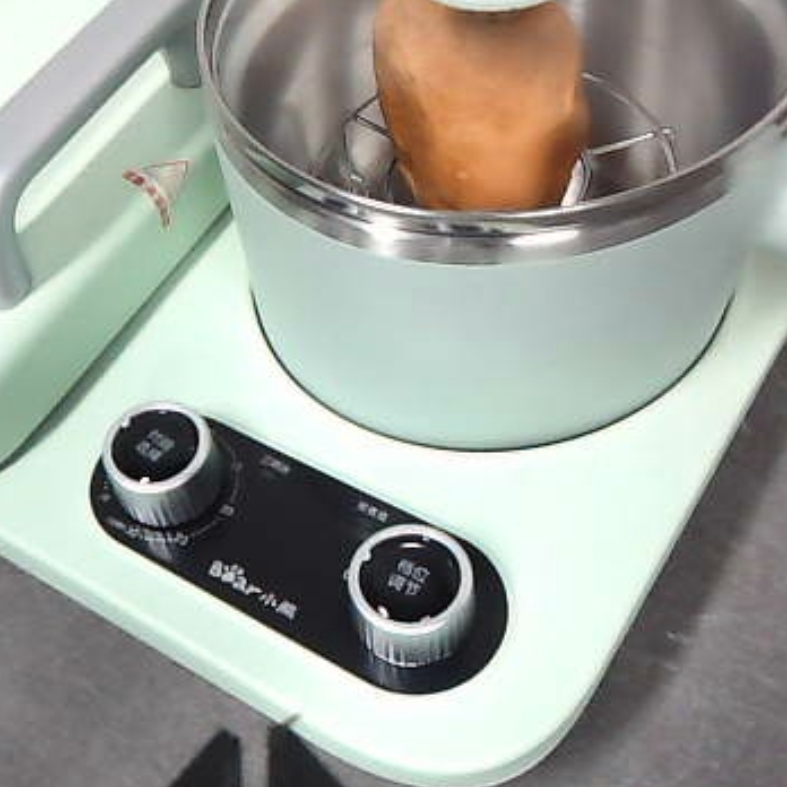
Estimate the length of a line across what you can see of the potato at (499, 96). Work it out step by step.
True span ≈ 5.6 cm
Endpoints: (378, 96), (584, 96)
Apparent span = 584 − 378 = 206 px
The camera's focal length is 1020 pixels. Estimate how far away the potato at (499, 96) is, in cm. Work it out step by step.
Depth = focal length × true span ÷ apparent span = 1020 × 5.6 ÷ 206 = 27.7 cm
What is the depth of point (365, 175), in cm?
32.6
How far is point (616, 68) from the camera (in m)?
0.304
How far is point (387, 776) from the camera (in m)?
0.272
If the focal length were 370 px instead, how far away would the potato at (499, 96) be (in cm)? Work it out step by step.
Depth = focal length × true span ÷ apparent span = 370 × 5.6 ÷ 206 = 10.1 cm
